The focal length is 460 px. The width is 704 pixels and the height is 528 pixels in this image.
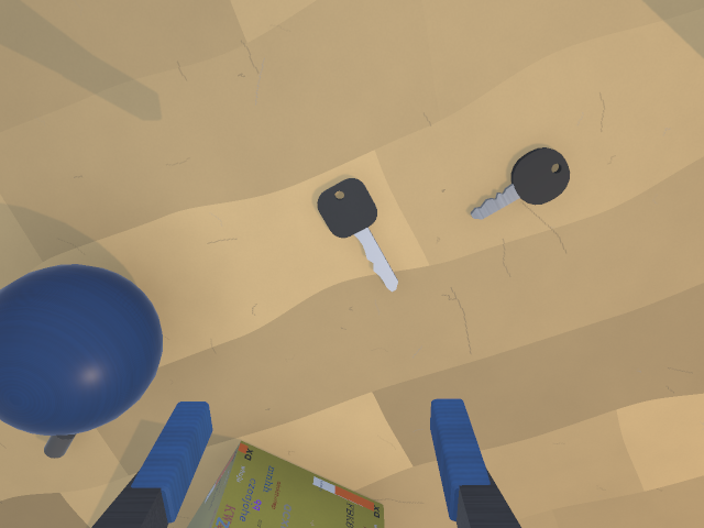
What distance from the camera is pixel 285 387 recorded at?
0.232m

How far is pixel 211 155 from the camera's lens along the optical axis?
0.190 m

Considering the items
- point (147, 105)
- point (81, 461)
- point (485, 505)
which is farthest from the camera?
point (81, 461)

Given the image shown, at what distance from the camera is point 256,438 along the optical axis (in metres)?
0.244

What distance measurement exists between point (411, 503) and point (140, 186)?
0.709ft

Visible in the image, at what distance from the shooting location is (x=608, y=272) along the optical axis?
0.673 ft

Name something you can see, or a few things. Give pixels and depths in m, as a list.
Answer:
- ball (74, 349): 0.158 m
- key (355, 222): 0.196 m

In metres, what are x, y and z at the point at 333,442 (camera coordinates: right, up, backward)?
(-0.010, -0.094, -0.244)

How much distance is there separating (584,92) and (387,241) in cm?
9.6

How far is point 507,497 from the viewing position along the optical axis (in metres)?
0.255

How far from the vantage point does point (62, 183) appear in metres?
0.196

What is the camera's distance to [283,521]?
21.6 centimetres

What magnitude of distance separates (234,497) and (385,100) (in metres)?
0.187

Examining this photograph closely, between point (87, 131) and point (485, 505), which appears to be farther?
point (87, 131)

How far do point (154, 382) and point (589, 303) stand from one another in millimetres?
212

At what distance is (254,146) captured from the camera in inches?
7.42

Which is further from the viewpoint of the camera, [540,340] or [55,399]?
[540,340]

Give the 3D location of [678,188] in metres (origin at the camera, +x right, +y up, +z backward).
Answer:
(0.134, 0.031, -0.191)
